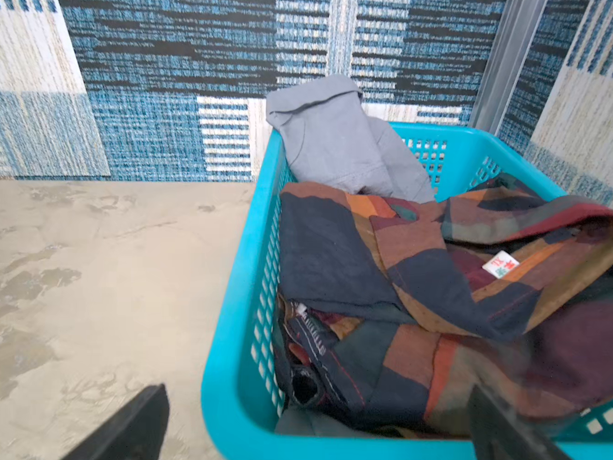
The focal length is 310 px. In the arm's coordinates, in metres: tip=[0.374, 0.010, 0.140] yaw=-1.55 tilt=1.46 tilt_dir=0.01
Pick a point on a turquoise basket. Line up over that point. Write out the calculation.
Turquoise basket: at (234, 365)
Where the gripper would land: (310, 444)
Gap right in the image ≈ -0.031 m
Gap up in the image ≈ 0.027 m
Image right, in the arm's axes = (cos(yaw), sin(yaw)) = (cos(-1.55), sin(-1.55)) = (0.021, -1.000)
Image up, in the arm's axes = (-sin(yaw), cos(yaw)) = (1.000, 0.021)
Move = gap right × image right + gap up × image up = -0.031 × (0.021, -1.000) + 0.027 × (1.000, 0.021) = (0.026, 0.032) m
Goal = tip + move = (0.374, 0.010) + (0.026, 0.032) = (0.400, 0.042) m
Distance to move = √(0.026² + 0.032²) = 0.041 m
Lined up before moving (within 0.02 m)? 0.041 ≥ 0.02, so no
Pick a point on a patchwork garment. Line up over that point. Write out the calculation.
Patchwork garment: at (454, 293)
Where the gripper would land: (310, 444)
Gap right in the image ≈ 0.085 m
Gap up in the image ≈ 0.083 m
Image right, in the arm's axes = (cos(yaw), sin(yaw)) = (cos(-1.55), sin(-1.55)) = (0.021, -1.000)
Image up, in the arm's axes = (-sin(yaw), cos(yaw)) = (1.000, 0.021)
Move = gap right × image right + gap up × image up = 0.085 × (0.021, -1.000) + 0.083 × (1.000, 0.021) = (0.085, -0.083) m
Goal = tip + move = (0.374, 0.010) + (0.085, -0.083) = (0.459, -0.073) m
Distance to move = √(0.085² + (-0.083)²) = 0.119 m
Lined up before moving (within 0.02 m)? 0.119 ≥ 0.02, so no
